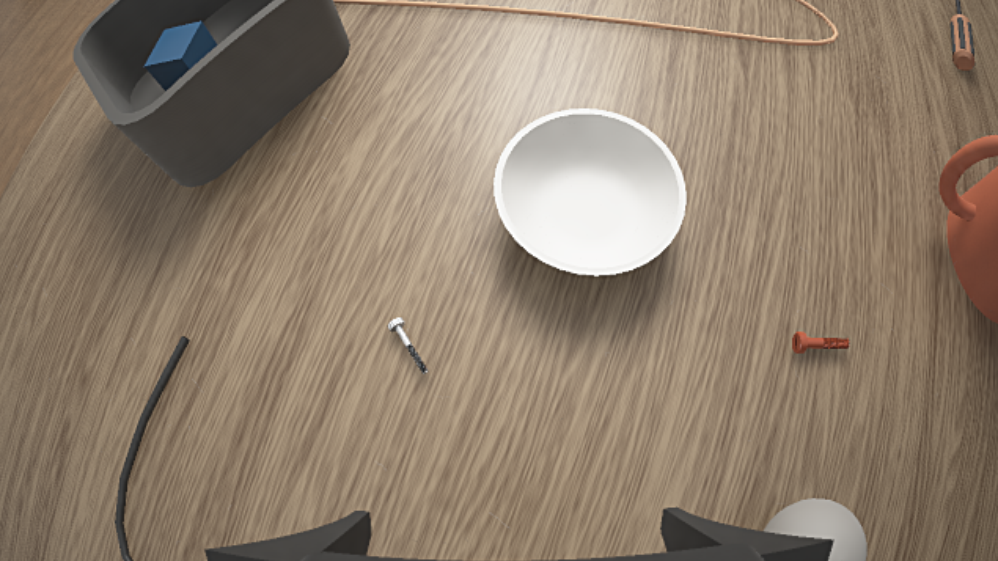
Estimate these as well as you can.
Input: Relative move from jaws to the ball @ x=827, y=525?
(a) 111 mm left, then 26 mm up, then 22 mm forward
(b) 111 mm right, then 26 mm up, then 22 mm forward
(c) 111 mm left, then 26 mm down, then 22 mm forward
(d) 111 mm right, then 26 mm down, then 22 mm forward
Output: d
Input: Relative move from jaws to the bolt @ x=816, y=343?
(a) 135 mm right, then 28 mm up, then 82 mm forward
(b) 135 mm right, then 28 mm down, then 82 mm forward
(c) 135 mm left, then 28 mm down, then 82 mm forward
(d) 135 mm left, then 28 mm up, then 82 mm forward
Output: a
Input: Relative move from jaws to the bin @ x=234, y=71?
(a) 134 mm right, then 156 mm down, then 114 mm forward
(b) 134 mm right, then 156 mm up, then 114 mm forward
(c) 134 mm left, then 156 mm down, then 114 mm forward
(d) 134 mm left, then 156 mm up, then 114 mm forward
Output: d
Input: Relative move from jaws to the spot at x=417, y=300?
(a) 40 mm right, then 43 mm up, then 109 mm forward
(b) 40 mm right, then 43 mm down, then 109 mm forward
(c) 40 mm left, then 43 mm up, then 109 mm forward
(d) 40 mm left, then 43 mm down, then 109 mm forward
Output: c
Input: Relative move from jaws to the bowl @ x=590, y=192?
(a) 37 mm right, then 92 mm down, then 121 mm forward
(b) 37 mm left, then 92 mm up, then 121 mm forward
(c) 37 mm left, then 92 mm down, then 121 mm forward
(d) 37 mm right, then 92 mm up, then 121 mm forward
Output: d
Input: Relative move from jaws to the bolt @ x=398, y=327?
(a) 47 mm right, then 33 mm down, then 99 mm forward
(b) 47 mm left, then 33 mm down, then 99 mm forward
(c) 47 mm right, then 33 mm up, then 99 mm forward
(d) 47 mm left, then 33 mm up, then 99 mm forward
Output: d
